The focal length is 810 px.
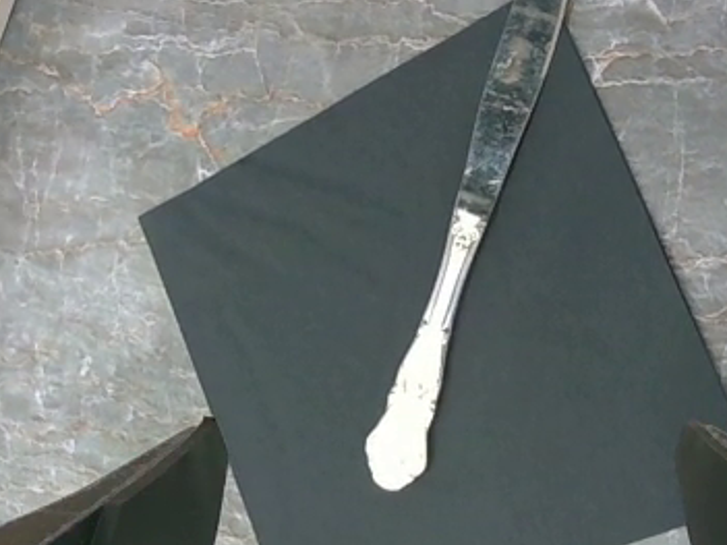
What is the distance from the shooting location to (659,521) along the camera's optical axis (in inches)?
10.76

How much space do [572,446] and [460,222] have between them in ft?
0.307

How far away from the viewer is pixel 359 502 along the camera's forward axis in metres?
0.324

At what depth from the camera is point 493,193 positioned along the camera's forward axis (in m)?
0.303

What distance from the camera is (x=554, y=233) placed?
29.4 cm

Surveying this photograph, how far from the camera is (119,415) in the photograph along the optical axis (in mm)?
378

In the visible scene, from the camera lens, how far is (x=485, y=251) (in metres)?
0.305

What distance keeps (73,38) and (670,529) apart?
333 mm

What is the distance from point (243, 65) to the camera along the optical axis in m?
0.354

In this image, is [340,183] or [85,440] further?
[85,440]

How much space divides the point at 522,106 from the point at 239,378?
162mm

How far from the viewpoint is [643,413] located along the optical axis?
0.910ft

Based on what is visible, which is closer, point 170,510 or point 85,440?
point 170,510

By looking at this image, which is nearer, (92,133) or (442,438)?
(442,438)

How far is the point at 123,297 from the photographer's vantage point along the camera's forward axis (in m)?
0.378

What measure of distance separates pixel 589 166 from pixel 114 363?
8.98 inches

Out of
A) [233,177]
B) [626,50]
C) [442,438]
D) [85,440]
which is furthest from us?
[85,440]

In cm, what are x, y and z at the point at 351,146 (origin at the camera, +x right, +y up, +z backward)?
(-0.4, 5.0, -33.0)

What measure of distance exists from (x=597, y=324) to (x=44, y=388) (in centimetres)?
26.2

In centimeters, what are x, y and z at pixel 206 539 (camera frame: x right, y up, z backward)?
(-2.7, -4.6, -13.9)

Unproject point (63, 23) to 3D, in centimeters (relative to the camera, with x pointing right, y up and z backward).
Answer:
(-13.5, 11.3, -39.6)

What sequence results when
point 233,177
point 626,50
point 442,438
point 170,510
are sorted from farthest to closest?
1. point 233,177
2. point 442,438
3. point 626,50
4. point 170,510

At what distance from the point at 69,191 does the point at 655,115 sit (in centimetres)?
26.3
